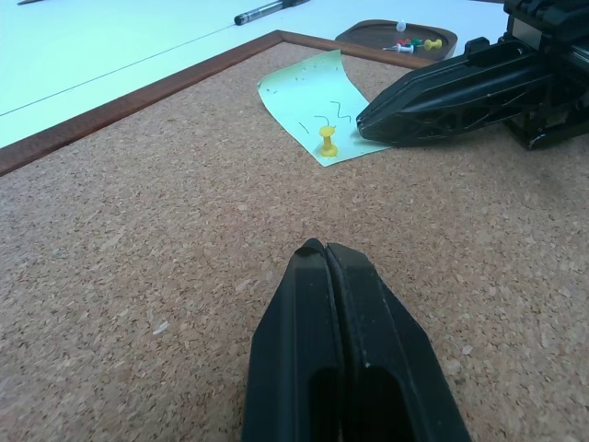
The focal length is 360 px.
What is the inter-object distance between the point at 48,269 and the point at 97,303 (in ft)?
0.08

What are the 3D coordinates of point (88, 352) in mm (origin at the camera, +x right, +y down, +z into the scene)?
(-52, 33, 92)

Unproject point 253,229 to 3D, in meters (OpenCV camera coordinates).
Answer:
(-0.014, 0.002, 0.125)

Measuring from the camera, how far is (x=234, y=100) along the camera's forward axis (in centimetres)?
19.8

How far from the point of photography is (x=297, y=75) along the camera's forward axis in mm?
207

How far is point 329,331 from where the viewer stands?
0.07 metres

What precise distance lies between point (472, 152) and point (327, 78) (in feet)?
0.30

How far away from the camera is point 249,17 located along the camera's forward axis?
0.36 m

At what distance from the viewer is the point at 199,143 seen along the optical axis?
0.541ft

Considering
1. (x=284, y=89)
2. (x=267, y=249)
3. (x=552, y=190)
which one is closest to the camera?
(x=267, y=249)

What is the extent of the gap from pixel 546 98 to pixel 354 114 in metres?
0.08

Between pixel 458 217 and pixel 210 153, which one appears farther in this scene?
pixel 210 153

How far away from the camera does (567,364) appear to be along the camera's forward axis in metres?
0.09

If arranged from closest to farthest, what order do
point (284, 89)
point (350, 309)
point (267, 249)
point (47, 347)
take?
point (350, 309) < point (47, 347) < point (267, 249) < point (284, 89)

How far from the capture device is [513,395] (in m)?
0.09

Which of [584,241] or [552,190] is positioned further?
[552,190]

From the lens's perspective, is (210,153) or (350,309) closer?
(350,309)

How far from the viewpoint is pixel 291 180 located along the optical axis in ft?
0.48

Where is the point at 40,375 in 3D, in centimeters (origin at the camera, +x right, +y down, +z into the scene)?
(-6.2, 3.7, 8.7)

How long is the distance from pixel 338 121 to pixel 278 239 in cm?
8.8

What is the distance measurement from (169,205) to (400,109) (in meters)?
0.10

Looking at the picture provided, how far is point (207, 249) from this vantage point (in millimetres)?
118

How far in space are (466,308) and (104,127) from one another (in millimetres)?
175
